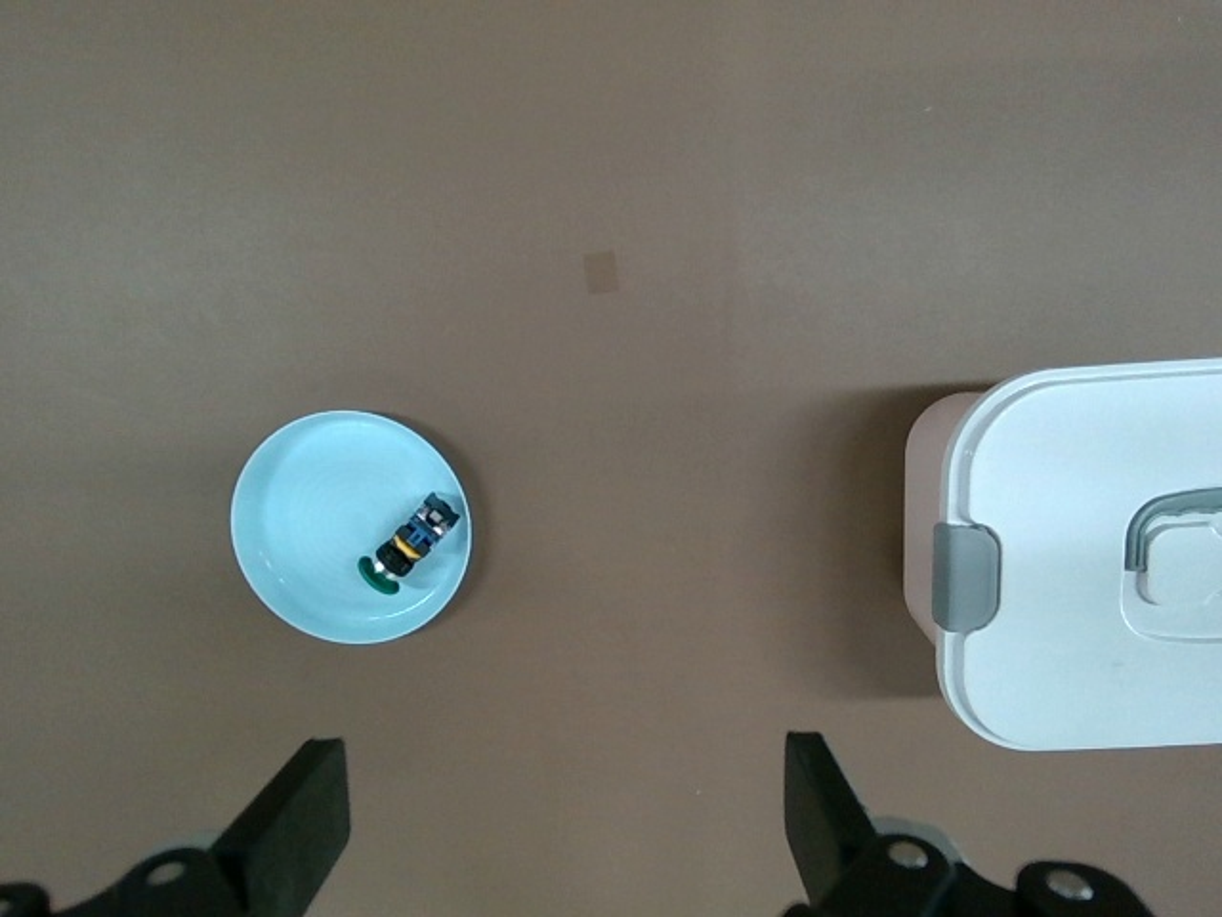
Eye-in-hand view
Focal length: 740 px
What's the distance to the light blue plate from the camera position? Report lengths in centimeters. A rough figure will do. Format: JSON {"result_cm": 58}
How wide should I open the fingers to get around the light blue plate? Report lengths in centimeters. A rough figure will do. Format: JSON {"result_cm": 19}
